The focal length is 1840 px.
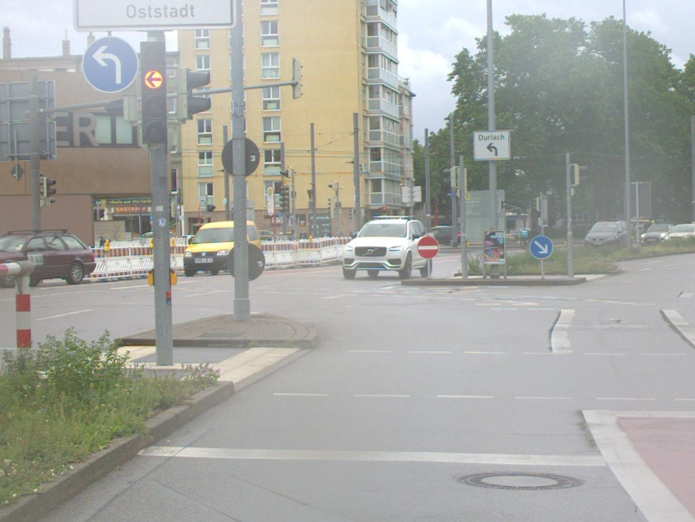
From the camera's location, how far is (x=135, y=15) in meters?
19.3

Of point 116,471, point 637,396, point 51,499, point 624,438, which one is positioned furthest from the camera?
point 637,396

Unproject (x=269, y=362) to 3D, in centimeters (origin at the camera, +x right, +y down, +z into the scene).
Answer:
(-85, 111, 2012)

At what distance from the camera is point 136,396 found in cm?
1264

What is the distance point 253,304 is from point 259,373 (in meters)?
8.68

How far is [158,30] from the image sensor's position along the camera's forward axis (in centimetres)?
1941

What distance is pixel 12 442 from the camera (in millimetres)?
10914

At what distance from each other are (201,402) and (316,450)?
2238 mm

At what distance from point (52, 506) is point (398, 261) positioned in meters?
44.8

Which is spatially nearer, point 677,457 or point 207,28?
point 677,457

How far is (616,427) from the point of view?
46.3ft

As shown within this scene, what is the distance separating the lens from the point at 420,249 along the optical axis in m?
53.8

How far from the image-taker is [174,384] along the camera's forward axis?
15571 millimetres

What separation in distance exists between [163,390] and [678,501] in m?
5.36

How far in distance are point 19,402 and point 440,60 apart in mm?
36105

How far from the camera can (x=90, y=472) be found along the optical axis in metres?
10.3

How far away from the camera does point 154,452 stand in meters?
11.9

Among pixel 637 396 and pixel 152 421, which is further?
pixel 637 396

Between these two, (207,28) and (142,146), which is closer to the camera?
(207,28)

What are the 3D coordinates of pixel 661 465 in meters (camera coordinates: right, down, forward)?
(2.03, 1.31, 11.87)

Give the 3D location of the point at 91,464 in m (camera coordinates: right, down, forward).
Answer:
(-1.47, 1.16, 10.61)

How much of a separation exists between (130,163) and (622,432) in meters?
59.4

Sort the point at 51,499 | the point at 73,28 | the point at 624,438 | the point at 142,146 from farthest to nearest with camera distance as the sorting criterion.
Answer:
the point at 142,146 > the point at 73,28 > the point at 624,438 > the point at 51,499
